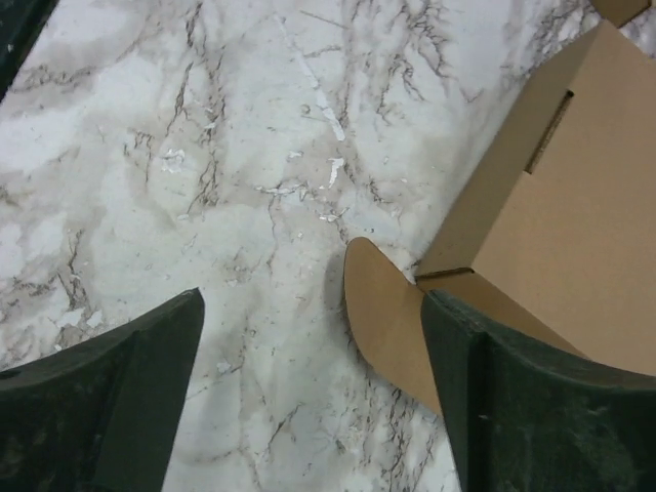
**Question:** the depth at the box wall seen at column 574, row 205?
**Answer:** 8.1 in

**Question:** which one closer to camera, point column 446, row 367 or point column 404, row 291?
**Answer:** point column 446, row 367

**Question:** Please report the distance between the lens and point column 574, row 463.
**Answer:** 2.5 in

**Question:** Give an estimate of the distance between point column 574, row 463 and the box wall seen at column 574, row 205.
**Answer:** 6.9 in

